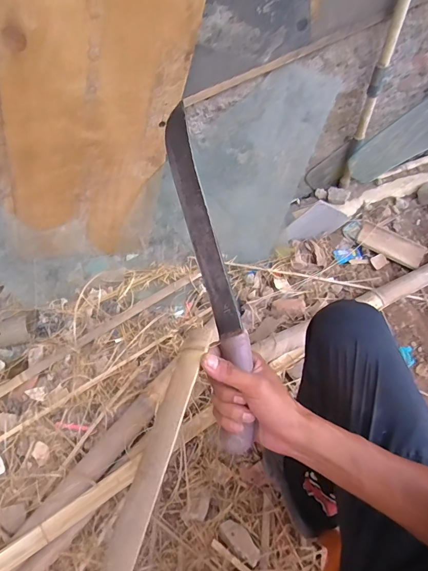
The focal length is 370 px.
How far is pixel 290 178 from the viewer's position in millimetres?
1057

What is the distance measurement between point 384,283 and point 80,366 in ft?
2.921

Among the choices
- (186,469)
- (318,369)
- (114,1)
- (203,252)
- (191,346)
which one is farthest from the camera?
(186,469)

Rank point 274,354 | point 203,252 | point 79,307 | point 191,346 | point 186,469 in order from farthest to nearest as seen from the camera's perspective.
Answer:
point 79,307 > point 274,354 > point 186,469 > point 203,252 > point 191,346

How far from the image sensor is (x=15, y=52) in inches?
24.66

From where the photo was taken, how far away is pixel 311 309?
3.442 ft

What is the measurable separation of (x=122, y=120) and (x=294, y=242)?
62.9cm

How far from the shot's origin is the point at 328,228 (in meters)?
1.183

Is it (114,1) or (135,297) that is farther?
(135,297)

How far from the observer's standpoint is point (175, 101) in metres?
0.824

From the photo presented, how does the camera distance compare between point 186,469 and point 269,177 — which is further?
point 269,177

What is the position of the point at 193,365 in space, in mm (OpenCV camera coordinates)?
(-22, 83, 385)

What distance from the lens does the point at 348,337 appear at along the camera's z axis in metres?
0.495

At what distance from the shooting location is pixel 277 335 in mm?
963

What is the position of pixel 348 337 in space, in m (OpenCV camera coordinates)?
(0.180, 0.069, 0.496)

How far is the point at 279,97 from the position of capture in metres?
0.886

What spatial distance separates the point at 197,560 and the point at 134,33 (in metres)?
1.031

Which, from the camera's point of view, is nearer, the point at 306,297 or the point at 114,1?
the point at 114,1

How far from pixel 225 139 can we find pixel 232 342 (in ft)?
2.305

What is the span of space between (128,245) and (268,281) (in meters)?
0.429

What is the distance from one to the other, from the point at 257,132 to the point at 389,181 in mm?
603

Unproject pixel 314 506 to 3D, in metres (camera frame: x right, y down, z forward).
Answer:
(0.202, 0.444, 0.743)

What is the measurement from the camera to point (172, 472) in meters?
0.857
